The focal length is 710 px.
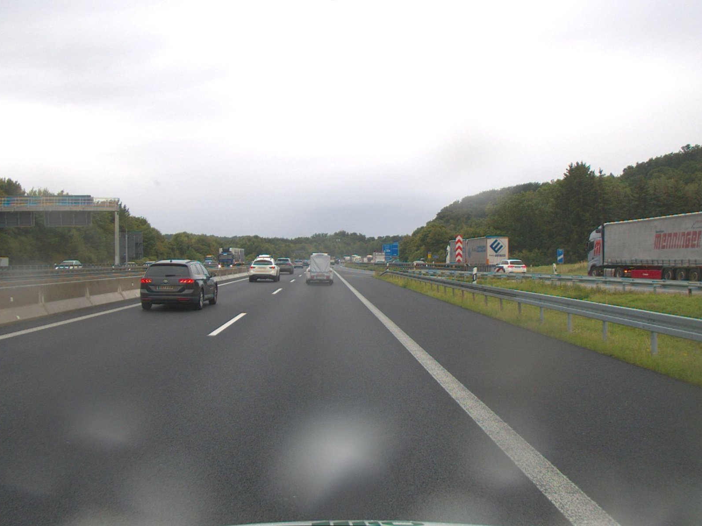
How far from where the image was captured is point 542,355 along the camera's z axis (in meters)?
12.0

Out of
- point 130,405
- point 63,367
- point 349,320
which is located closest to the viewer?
point 130,405

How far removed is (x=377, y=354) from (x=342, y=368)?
1.78m

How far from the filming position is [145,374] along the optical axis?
30.8ft

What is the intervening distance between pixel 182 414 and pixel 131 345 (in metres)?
5.73

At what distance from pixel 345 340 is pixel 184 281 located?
7.81 m

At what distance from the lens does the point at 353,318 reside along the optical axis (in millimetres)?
18932

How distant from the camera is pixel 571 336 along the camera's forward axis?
14.5 m

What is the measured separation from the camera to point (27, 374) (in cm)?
932

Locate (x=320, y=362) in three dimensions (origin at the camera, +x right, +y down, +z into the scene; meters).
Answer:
(-0.45, 1.43, 10.66)

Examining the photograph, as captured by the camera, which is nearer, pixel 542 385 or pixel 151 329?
pixel 542 385

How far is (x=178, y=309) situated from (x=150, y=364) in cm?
1130

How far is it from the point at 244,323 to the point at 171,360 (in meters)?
6.51

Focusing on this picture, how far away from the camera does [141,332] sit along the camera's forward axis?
48.0 ft

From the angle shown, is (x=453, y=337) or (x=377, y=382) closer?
(x=377, y=382)

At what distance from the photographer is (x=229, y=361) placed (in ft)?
35.2

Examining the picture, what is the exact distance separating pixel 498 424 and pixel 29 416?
455cm

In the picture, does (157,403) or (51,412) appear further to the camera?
(157,403)

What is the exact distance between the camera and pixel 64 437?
6.06 meters

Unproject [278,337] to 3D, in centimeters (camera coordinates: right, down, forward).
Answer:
(-145, 142, 1412)

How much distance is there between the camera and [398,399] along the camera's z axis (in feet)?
25.8

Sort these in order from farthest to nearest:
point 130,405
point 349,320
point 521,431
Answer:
point 349,320
point 130,405
point 521,431

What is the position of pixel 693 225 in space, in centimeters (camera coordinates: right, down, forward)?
(1989, -204, 4175)
